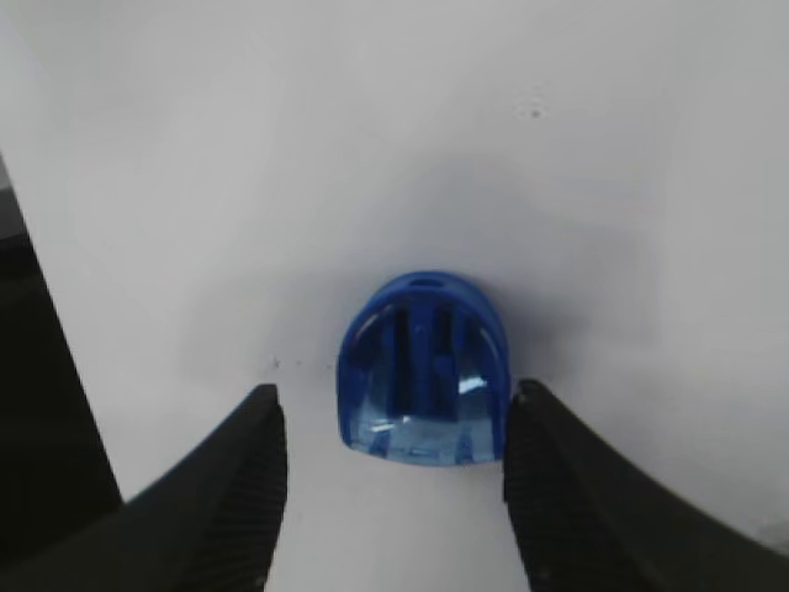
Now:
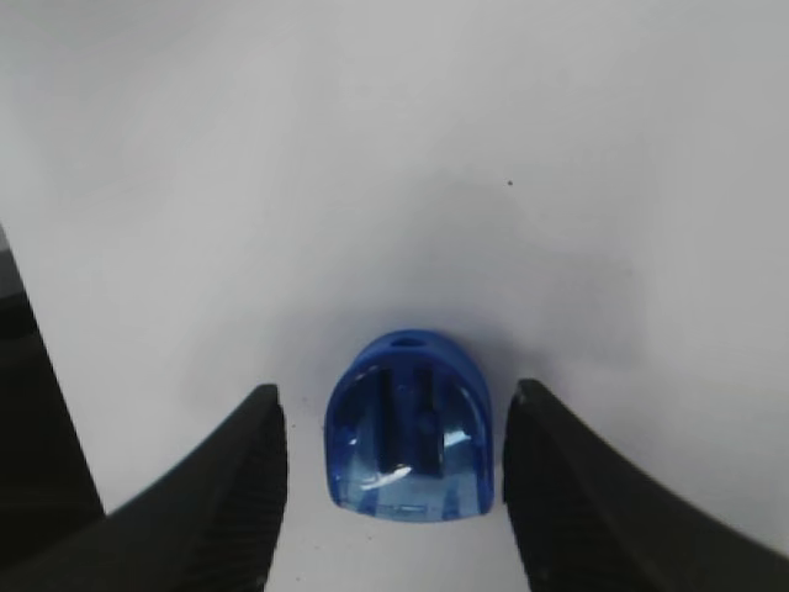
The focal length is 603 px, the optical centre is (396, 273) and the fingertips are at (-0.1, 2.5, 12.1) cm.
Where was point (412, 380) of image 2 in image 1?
[430, 320]
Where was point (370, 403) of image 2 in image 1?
[384, 345]
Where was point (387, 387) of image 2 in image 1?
[404, 328]
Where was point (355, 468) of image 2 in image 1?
[367, 409]
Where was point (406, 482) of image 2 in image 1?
[418, 425]
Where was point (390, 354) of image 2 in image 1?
[407, 293]
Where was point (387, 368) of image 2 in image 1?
[404, 307]
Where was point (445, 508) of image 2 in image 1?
[458, 453]
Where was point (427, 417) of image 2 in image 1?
[443, 360]
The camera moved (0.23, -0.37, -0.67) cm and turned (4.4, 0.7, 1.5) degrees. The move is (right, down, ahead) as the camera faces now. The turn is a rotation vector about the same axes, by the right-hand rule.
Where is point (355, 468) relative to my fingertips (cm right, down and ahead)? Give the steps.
In image 1: (367, 409)
Lens distortion: small
Without the rotation = (367, 409) rotated by (-4.4, -0.7, -1.5) degrees = (363, 460)
Shift in x = 363 − 355 = 8 px, too small to triangulate
Depth ≈ 13.4 cm
Right of the camera = (x − centre x) × depth ÷ focal length = (355 − 396) × 13.4 ÷ 603 = -0.9 cm
Down from the camera = (y − centre y) × depth ÷ focal length = (468 − 273) × 13.4 ÷ 603 = 4.3 cm
From the fingertips = (right, down, depth) − fingertips = (-0.9, 4.3, 13.4) − (-0.1, 2.5, 12.1) = (-0.8, 1.8, 1.3) cm
Would the fingertips close on that exact spot? no
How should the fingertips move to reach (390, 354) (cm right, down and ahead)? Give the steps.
In image 1: (407, 293)
Lens distortion: small
Without the rotation = (407, 293) rotated by (-4.4, -0.7, -1.5) degrees = (401, 339)
Shift in y = 339 − 354 = -15 px
Pixels from centre = 339 − 273 = 66 px
Depth = (focal length × move down − pixels from centre × move ahead) ÷ shift = (603 × (-0.37) − 66 × (-0.67)) ÷ (-15) = (-223.11 − (-44.22)) ÷ (-15) = -178.89 ÷ (-15) = 11.9 cm
Right of the camera = (x − centre x) × depth ÷ focal length = (390 − 396) × 11.9 ÷ 603 = -0.1 cm
Down from the camera = (y − centre y) × depth ÷ focal length = (354 − 273) × 11.9 ÷ 603 = 1.6 cm
From the fingertips = (right, down, depth) − fingertips = (-0.1, 1.6, 11.9) − (-0.1, 2.5, 12.1) = (0.0, -0.9, -0.2) cm
Would the fingertips close on that exact spot? yes
